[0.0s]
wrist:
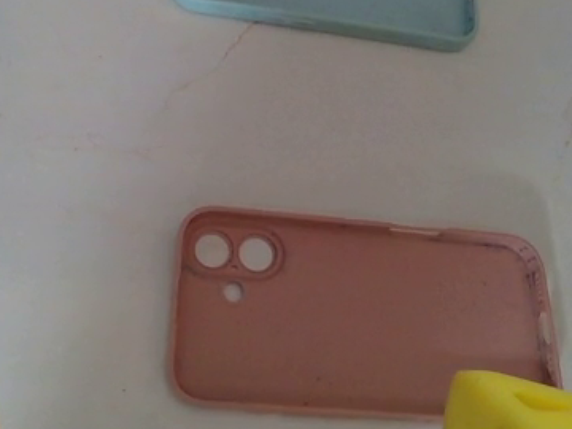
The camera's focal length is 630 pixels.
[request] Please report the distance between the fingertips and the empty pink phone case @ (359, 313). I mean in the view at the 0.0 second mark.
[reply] 162 millimeters.
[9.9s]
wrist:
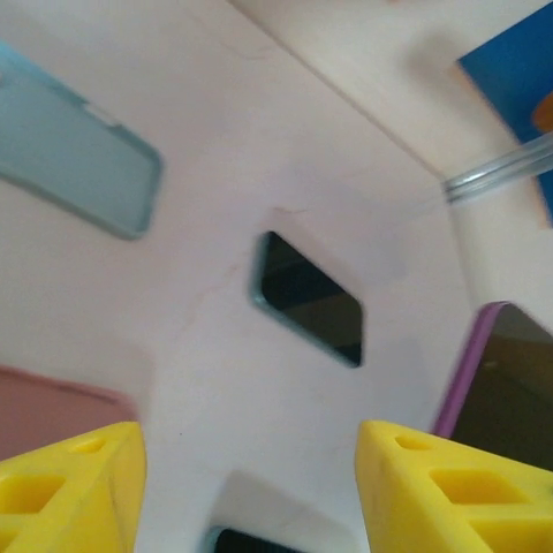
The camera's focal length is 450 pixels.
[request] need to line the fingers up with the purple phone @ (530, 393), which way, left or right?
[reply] Right.
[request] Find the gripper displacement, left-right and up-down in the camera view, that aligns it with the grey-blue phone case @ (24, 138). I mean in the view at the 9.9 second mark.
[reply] 126 millimeters left, then 32 millimeters up.
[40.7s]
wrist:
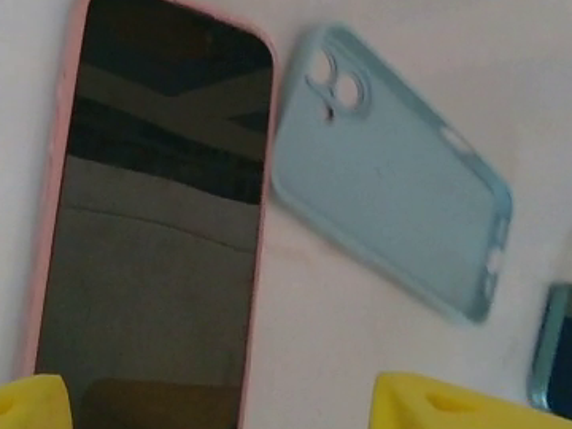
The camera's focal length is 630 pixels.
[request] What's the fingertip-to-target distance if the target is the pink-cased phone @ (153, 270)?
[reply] 91 millimeters.
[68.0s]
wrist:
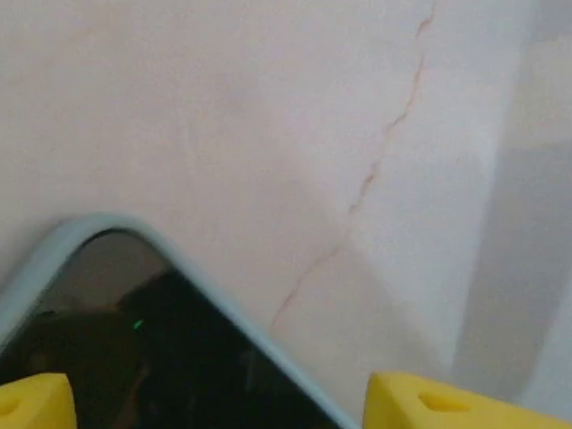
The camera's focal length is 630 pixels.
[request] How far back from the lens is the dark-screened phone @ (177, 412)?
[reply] 118 millimeters.
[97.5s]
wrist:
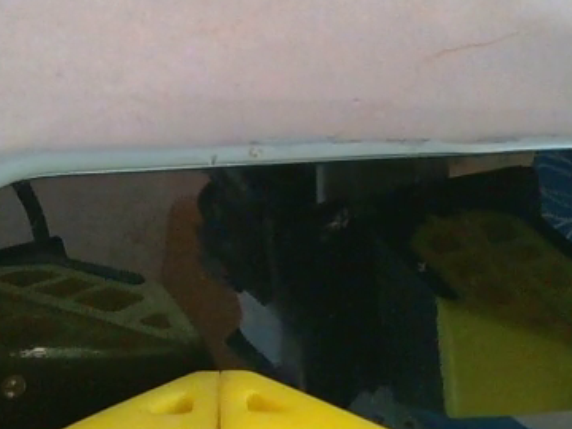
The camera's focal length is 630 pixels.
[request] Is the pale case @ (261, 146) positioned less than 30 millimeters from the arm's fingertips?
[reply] No.
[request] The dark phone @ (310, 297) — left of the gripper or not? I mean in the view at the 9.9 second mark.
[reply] No.
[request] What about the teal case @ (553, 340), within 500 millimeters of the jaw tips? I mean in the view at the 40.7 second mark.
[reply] Yes.
